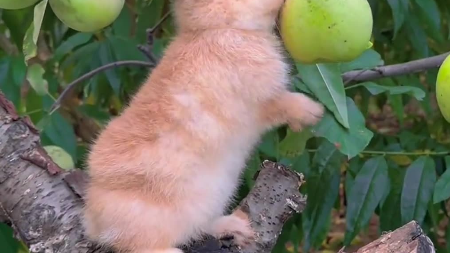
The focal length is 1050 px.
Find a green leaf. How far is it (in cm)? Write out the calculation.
Location: (322, 193)
Edges: (308, 250), (330, 143)
Size in pixels = sqrt((330 - 308)^2 + (250 - 143)^2) = 109 px
Physical size ≈ 10.4 cm
Distance = focal length * physical size / size in pixels = 1050 * 10.4 / 109 = 100.2 cm
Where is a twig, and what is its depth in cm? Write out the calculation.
Location: (95, 73)
Edges: (49, 109), (151, 62)
Size in pixels = sqrt((151 - 49)^2 + (109 - 62)^2) = 112 px
Physical size ≈ 9.6 cm
Distance = focal length * physical size / size in pixels = 1050 * 9.6 / 112 = 90.0 cm
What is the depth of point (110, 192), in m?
0.72
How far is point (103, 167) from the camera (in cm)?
72.9
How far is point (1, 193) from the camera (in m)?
0.78
